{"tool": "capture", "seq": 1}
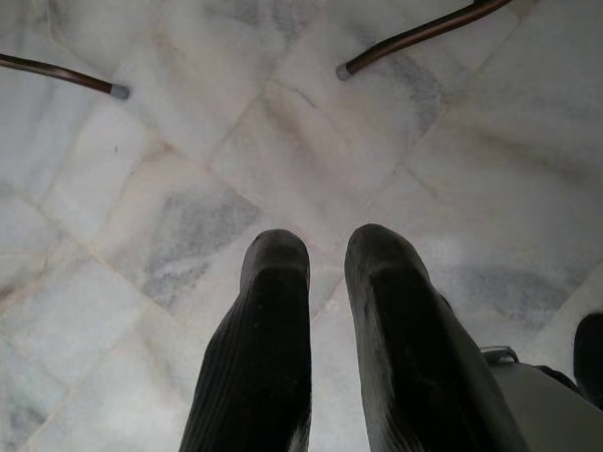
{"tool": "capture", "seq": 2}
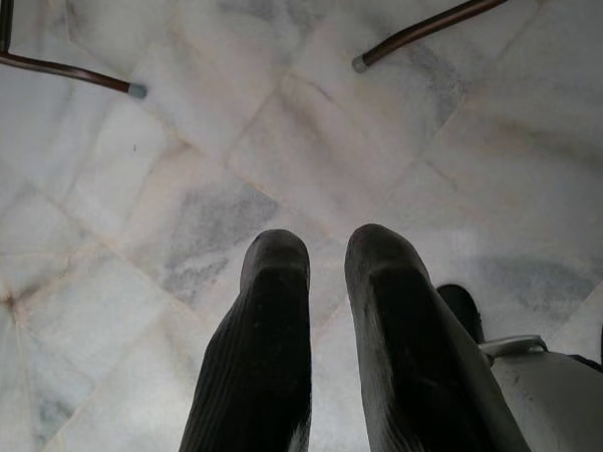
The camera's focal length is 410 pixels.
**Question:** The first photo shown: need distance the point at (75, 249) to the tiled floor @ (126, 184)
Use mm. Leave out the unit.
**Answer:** 150

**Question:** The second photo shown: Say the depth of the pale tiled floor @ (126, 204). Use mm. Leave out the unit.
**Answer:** 730

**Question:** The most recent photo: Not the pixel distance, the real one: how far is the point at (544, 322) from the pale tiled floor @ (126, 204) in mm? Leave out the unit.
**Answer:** 696

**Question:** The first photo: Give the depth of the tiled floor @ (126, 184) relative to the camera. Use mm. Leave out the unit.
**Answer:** 712

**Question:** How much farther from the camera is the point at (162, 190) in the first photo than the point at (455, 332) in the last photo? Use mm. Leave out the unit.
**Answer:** 631

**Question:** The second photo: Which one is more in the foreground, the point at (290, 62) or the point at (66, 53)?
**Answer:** point at (290, 62)

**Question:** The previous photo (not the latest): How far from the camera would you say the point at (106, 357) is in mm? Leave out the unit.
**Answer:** 694

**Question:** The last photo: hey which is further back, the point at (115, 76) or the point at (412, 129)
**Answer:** point at (115, 76)

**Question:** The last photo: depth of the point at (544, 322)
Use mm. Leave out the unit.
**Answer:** 570

